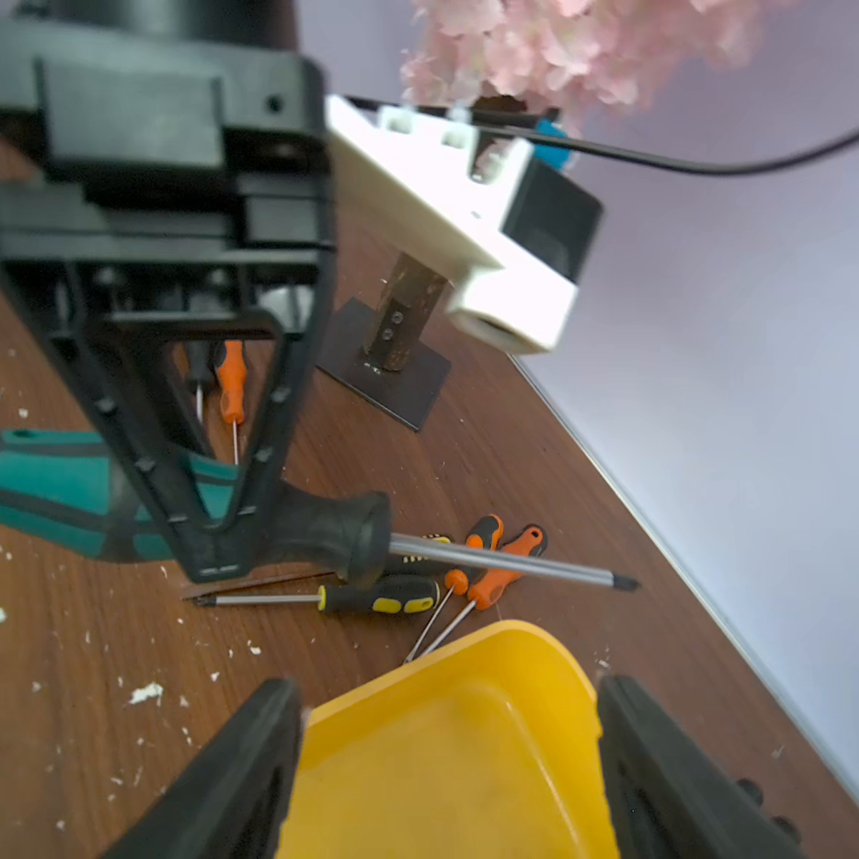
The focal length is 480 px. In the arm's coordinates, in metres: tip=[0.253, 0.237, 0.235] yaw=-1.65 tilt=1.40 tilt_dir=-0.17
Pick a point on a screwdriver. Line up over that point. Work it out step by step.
Screwdriver: at (401, 595)
Spot straight below the gripper: below the picture
Gap right in the picture ≈ 0.065 m
Gap up in the picture ≈ 0.163 m
Picture right, in the arm's axes = (cos(yaw), sin(yaw)) = (cos(-1.65), sin(-1.65)) = (-0.079, -0.997)
Picture up, in the arm's axes = (-sin(yaw), cos(yaw)) = (0.997, -0.079)
Move = gap right × picture right + gap up × picture up = 0.065 × (-0.079, -0.997) + 0.163 × (0.997, -0.079) = (0.157, -0.078) m
Target = tip + move = (0.253, 0.237) + (0.157, -0.078) = (0.410, 0.159) m
Distance to move = √(0.157² + (-0.078)²) = 0.175 m
Lined up before the move (within 0.02 m)? 0.175 ≥ 0.02, so no
